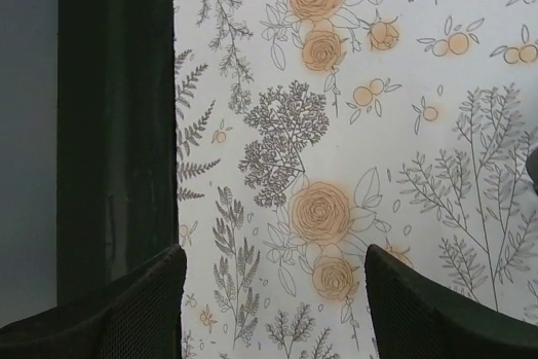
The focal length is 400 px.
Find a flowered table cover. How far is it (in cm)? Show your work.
Pixel: (370, 95)
Endpoints: (179, 197), (537, 197)
Size in pixels = 537 - 179 = 358 px
Actual size ≈ 22.7 cm
Distance = focal length · actual size / size in pixels = 400 · 22.7 / 358 = 25.4 cm
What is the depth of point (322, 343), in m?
0.252
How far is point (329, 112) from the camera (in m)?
0.259
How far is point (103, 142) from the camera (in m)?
0.329
